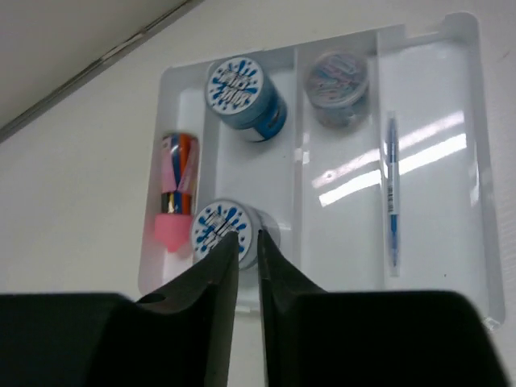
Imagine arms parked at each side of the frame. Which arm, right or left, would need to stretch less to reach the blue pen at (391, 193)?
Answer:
right
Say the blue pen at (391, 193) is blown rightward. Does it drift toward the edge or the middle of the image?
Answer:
the edge
